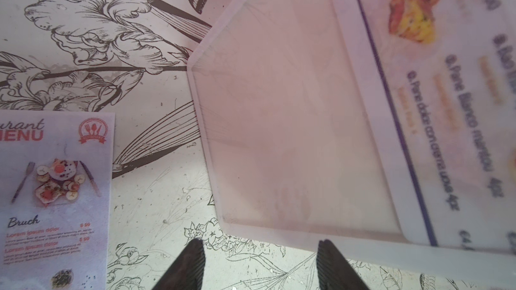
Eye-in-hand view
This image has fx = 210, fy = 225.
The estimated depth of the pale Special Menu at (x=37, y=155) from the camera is 0.168 metres.
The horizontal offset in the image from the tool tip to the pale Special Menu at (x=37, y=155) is 0.176 metres left.
